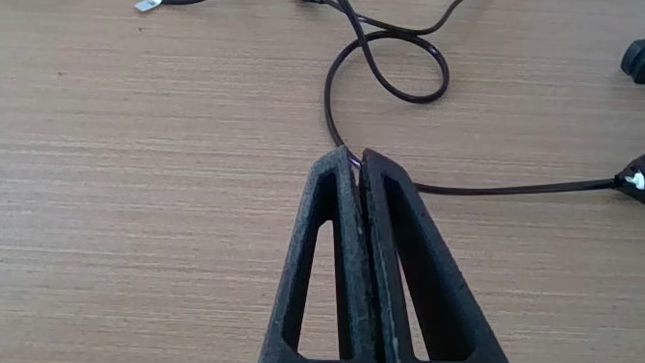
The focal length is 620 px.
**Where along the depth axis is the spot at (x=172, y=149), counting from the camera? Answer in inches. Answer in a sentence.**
From the lens, the spot at (x=172, y=149) is about 12.5 inches away.

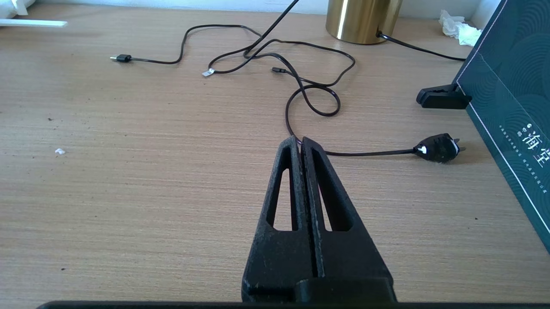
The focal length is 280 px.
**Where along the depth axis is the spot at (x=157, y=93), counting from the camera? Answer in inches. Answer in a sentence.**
From the lens, the spot at (x=157, y=93) is about 14.8 inches away.

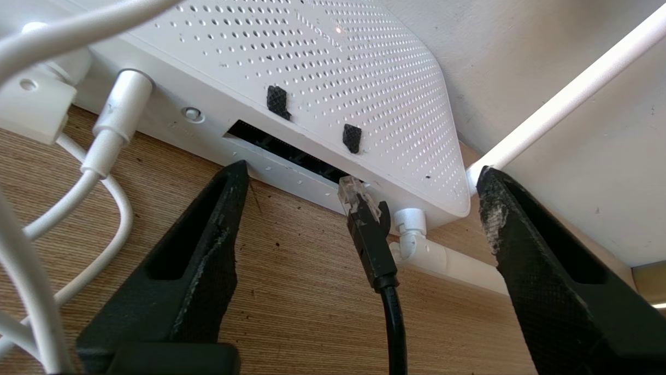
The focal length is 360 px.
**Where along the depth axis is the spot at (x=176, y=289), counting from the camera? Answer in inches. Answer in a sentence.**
From the lens, the spot at (x=176, y=289) is about 2.5 inches away.

